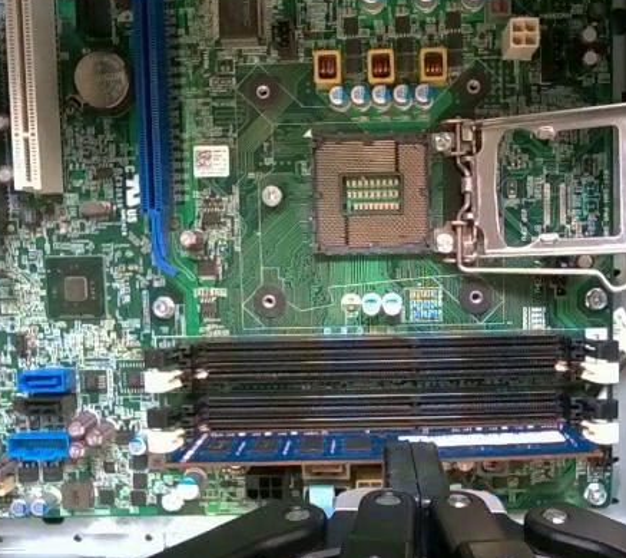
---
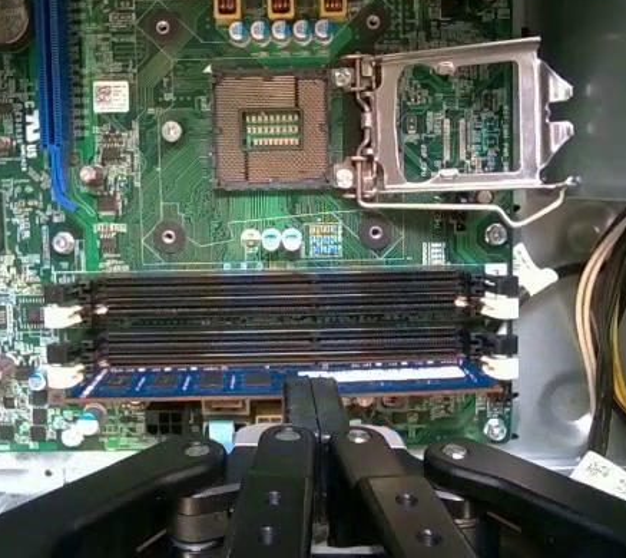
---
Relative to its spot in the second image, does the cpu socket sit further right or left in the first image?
right

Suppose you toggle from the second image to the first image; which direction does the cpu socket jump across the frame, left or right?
right

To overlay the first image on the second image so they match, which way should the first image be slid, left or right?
left

